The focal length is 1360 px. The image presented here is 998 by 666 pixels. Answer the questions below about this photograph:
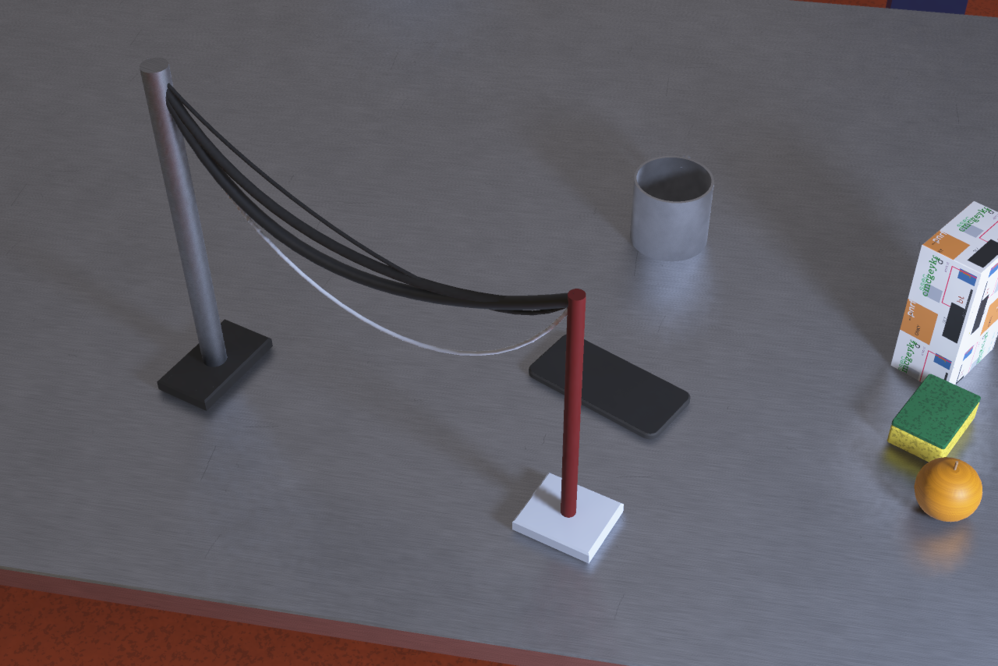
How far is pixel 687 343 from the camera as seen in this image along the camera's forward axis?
4.828 ft

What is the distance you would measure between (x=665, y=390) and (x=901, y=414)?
23.6 centimetres

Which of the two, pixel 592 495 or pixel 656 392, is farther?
pixel 656 392

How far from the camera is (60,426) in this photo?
1.39m

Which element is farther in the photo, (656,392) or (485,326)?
(485,326)

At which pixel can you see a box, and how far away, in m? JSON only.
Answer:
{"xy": [952, 299], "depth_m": 1.339}

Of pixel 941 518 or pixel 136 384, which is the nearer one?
pixel 941 518

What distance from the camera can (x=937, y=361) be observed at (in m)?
1.39

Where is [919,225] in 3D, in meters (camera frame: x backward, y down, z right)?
(-1.619, -0.128, 0.501)

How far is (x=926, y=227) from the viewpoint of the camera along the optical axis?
63.66 inches

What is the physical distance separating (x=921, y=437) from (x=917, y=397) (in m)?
0.05

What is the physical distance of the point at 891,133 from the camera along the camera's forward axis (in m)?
1.76

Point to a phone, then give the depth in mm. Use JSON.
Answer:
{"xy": [615, 388], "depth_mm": 1410}

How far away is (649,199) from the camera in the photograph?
152.9cm

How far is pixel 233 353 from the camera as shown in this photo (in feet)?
4.74

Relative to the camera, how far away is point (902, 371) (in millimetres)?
1435

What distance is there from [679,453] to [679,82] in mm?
686

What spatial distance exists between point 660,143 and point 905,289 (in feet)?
1.26

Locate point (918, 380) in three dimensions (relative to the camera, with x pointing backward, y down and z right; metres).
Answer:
(-1.425, 0.049, 0.439)
